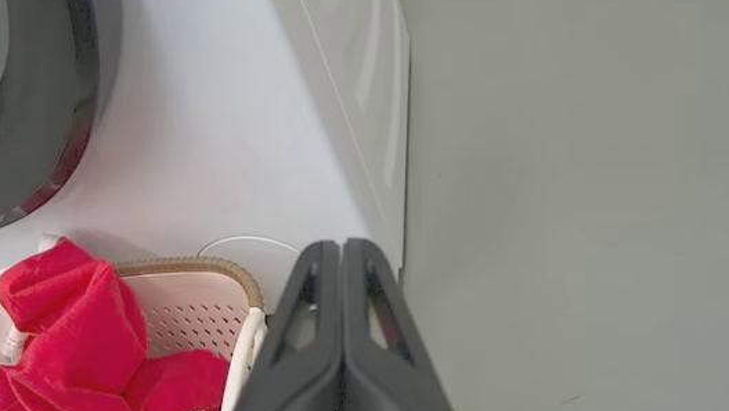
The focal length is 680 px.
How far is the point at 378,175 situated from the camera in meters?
0.599

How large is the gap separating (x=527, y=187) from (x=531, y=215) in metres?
0.036

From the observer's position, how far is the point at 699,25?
2.493 feet

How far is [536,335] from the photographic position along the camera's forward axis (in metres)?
0.558

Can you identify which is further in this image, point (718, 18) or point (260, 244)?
point (718, 18)

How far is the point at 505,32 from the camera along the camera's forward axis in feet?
2.817

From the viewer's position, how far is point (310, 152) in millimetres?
483

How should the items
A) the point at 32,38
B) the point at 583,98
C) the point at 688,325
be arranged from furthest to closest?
the point at 583,98
the point at 688,325
the point at 32,38

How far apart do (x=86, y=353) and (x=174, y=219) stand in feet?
0.418

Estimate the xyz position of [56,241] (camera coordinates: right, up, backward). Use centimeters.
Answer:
(-25.7, -3.0, -55.2)

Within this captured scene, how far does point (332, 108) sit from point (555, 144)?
0.299m

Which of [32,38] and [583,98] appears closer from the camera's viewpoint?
[32,38]

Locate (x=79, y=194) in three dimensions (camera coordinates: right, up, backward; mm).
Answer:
(-227, 8, -525)

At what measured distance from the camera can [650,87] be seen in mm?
716

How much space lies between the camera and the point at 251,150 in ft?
1.586

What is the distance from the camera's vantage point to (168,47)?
421mm

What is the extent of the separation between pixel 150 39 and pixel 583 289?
39.1 cm

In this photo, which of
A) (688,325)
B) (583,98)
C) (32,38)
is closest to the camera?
(32,38)

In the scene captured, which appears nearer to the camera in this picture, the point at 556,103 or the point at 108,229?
the point at 108,229

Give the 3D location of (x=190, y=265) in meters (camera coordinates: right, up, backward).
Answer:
(-0.140, -0.047, -0.538)

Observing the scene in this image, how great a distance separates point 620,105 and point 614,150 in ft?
0.224

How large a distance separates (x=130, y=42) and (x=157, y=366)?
24.4 centimetres

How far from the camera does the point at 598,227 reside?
614 millimetres
